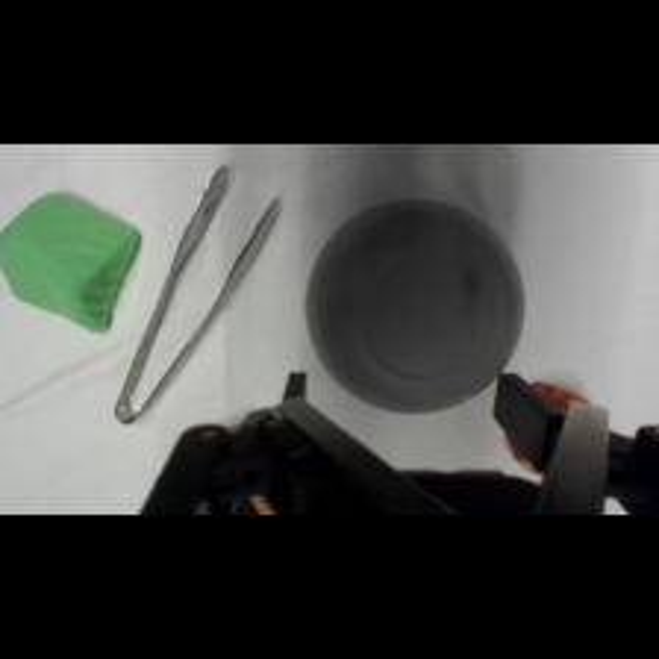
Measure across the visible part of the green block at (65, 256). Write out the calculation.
Actual size ≈ 9.2 cm
Endpoints: (43, 306), (89, 205)
Apparent size = sqrt((89 - 43)^2 + (306 - 205)^2) = 111 px
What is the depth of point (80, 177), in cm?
29.3
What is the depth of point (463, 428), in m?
0.308
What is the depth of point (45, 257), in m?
0.261
